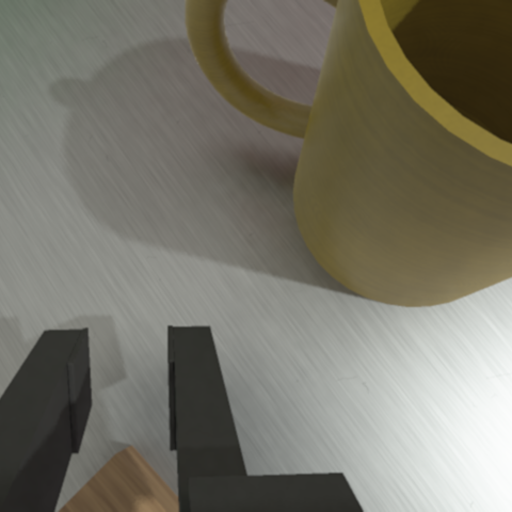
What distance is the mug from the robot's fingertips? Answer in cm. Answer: Approx. 8.3 cm
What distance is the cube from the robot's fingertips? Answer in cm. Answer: Approx. 3.9 cm
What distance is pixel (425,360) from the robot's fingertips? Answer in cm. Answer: Approx. 9.6 cm
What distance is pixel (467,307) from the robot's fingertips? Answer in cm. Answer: Approx. 11.0 cm
